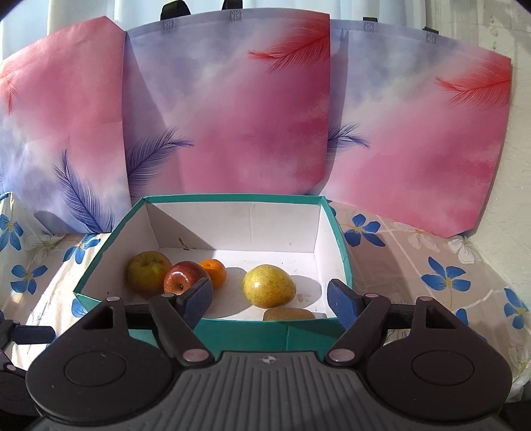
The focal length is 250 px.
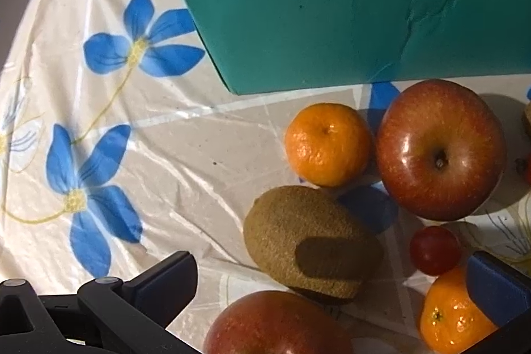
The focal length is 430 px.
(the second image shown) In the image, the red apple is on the right.
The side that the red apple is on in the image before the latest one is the left.
